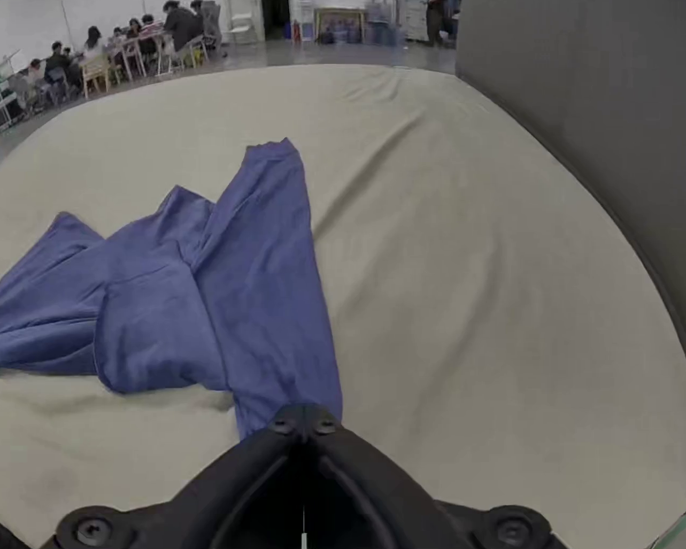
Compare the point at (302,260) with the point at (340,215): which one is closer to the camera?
It looks like the point at (302,260) is nearer.
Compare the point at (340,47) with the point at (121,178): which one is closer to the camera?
It looks like the point at (121,178) is nearer.
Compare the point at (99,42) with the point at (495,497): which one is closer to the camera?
It looks like the point at (495,497) is nearer.
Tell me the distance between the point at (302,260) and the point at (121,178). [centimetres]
Close to 43.8 cm.
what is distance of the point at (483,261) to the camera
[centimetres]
About 34.4 cm from the camera.
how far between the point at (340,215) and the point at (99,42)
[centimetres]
About 571.8 cm apart.
